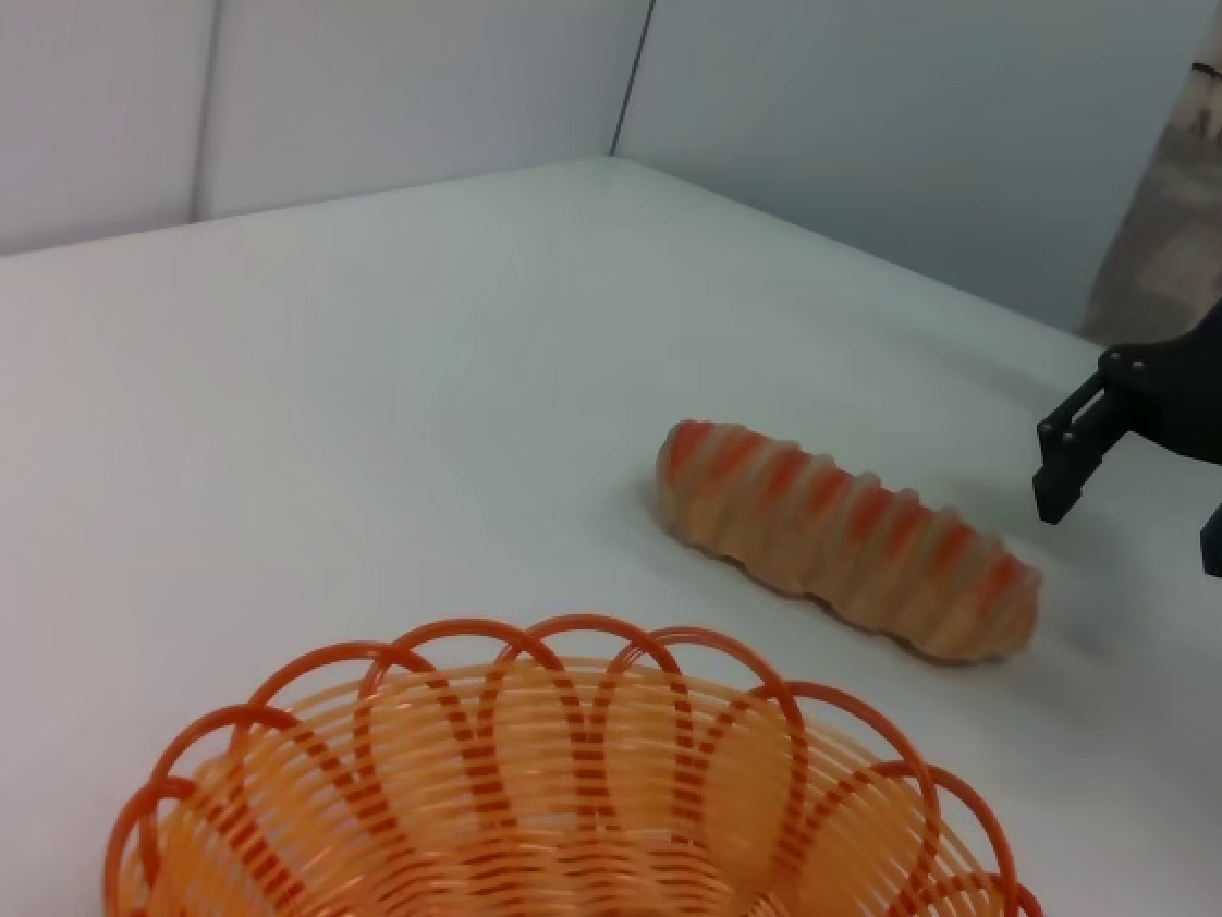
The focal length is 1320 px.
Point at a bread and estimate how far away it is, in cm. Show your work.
Position in the image: (850, 536)
Edge pixels: (659, 456), (1033, 627)
Span in the image = √((1033 - 659)² + (627 - 456)²) = 411 px
True span ≈ 14.0 cm
Depth = focal length · true span / span in the image = 1320 · 14.0 / 411 = 45.0 cm
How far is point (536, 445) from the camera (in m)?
0.503
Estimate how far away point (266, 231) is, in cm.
62.4
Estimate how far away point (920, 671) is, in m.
0.433
